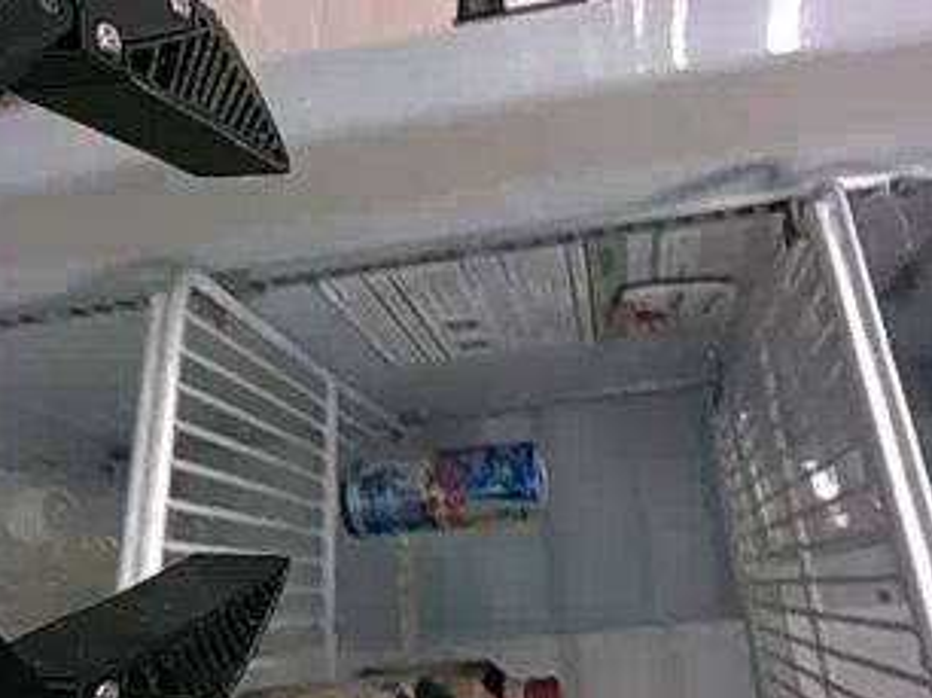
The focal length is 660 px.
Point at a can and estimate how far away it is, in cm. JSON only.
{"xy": [476, 486], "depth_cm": 41.9}
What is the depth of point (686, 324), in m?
0.427
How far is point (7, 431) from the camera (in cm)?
51.0
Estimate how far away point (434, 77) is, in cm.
23.9
